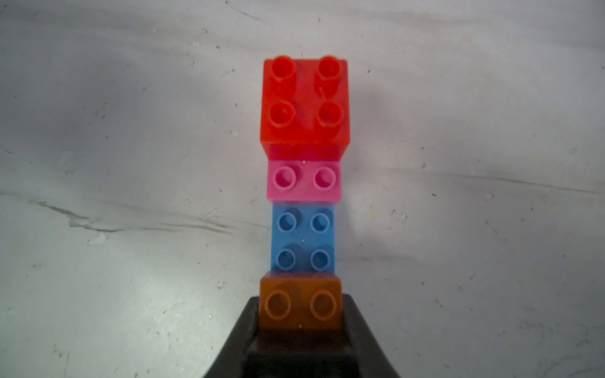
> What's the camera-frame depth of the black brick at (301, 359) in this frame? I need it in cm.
6.3 cm, roughly.
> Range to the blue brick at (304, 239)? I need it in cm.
Around 9.6 cm.
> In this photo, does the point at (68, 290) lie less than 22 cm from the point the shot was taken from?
Yes
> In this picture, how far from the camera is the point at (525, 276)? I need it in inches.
I'd say 4.9 in.
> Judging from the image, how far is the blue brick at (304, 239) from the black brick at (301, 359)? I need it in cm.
About 4.1 cm apart.
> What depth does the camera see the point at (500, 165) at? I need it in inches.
Estimated at 5.3 in.
